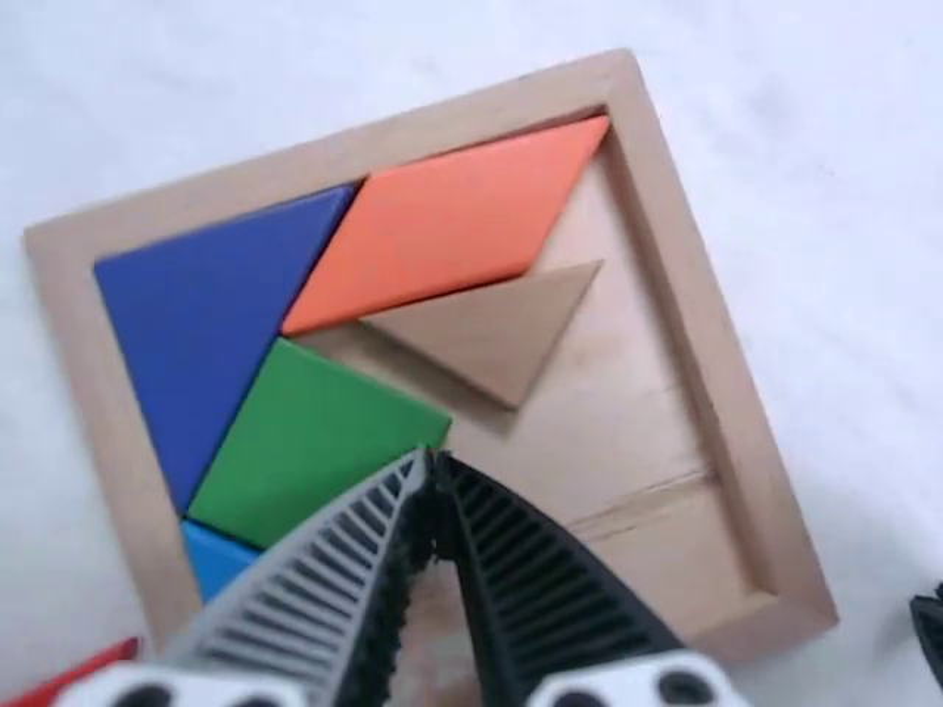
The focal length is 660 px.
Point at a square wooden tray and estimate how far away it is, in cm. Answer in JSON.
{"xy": [671, 265], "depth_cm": 14.3}
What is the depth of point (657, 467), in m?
0.141
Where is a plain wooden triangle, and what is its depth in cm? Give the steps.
Location: (494, 332)
Edges: (479, 287), (510, 410)
Size in the image = √((510 − 479)² + (410 − 287)²) = 127 px
Real size ≈ 2.6 cm
Depth = focal length × real size / size in the image = 660 × 2.6 / 127 = 13.5 cm
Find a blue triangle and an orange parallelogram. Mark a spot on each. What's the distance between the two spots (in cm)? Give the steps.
Blue triangle: at (199, 310), depth ≈ 12.9 cm
Orange parallelogram: at (450, 221), depth ≈ 13.7 cm
Offset across the image ≈ 5.2 cm
Depth offset = 13.7 − 12.9 = 0.8 cm
Total distance = √(offset across the image² + depth offset²) = √(5.2² + 0.8²) = 5.3 cm
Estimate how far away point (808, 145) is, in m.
0.152
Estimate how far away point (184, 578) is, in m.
0.126
